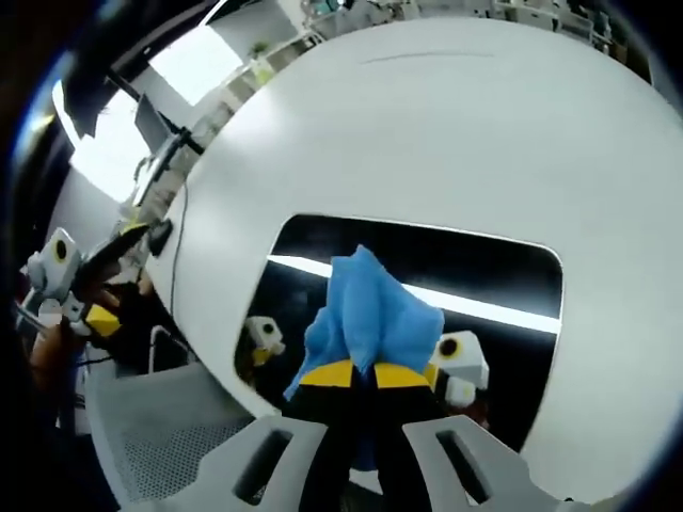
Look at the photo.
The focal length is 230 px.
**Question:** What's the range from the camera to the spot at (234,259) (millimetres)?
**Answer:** 228 mm

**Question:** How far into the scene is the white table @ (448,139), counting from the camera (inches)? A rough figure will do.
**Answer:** 7 in

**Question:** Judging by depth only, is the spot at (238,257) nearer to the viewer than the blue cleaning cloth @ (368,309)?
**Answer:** No

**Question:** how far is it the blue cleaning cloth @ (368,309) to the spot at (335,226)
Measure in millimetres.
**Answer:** 86 mm

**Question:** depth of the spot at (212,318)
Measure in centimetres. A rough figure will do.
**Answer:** 21 cm

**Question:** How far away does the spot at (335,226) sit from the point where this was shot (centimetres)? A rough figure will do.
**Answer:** 18 cm

